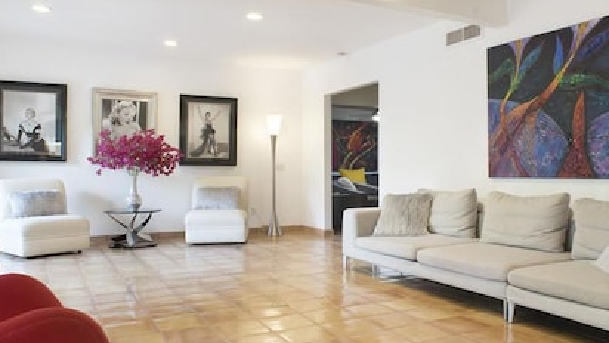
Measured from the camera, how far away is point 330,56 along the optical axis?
24.7ft

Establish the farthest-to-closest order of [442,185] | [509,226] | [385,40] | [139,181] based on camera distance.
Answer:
[139,181] → [385,40] → [442,185] → [509,226]

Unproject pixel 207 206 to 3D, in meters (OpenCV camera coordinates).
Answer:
(-1.32, 0.48, 7.37)

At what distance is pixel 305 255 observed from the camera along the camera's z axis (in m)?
6.10

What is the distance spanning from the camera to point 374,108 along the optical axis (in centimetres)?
1029

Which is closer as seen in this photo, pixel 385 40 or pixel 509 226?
pixel 509 226

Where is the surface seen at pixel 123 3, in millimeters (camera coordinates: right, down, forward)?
(-1761, -1645, 5283)

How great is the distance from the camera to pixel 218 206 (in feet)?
24.1

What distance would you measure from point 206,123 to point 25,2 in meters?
3.10

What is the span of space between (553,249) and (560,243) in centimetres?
9

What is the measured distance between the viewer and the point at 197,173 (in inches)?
316

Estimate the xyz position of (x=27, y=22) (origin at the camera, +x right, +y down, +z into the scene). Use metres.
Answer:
(-3.10, -1.67, 6.16)

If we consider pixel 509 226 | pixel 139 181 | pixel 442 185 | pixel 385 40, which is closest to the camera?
pixel 509 226

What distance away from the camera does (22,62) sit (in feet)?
23.3

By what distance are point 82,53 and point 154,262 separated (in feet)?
11.0

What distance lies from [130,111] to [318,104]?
2.73 meters

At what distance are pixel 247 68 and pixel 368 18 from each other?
320 centimetres

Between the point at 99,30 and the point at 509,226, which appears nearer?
the point at 509,226

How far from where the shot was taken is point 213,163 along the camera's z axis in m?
8.08

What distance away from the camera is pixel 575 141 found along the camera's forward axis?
4.00 m

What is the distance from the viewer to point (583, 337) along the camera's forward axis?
2992 millimetres

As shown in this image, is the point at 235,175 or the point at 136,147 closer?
the point at 136,147

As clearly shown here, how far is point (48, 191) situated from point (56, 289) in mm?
2487
